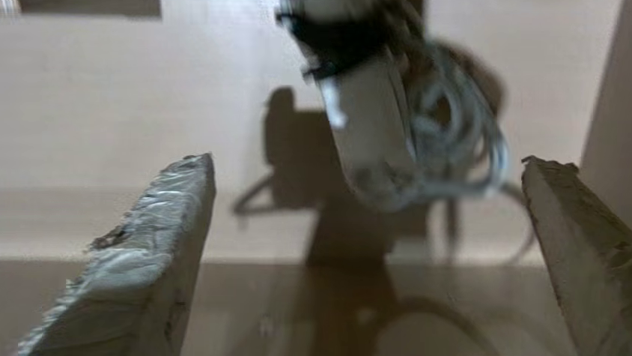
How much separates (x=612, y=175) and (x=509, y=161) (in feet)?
0.197

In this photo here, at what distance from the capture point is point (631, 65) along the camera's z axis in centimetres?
26.8

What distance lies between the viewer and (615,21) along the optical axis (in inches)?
10.88

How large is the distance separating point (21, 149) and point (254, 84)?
5.64 inches

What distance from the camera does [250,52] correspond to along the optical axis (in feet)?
0.893

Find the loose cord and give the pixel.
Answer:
[460, 131]

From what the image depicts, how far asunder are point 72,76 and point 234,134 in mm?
94

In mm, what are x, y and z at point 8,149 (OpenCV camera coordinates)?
(-180, -16, 289)

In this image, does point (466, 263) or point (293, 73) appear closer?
point (293, 73)

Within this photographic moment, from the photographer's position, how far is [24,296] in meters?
0.301

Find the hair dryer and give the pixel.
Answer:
[367, 117]

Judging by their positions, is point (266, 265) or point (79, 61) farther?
point (266, 265)

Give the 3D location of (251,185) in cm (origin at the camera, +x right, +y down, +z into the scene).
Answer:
(-4.0, 0.5, 30.3)

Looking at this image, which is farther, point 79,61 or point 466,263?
point 466,263

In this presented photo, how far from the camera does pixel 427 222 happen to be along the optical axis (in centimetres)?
31.5

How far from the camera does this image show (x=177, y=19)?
0.866 feet

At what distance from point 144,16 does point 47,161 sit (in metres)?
0.106

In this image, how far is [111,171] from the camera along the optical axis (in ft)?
0.972

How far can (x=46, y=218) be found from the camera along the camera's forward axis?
1.006ft
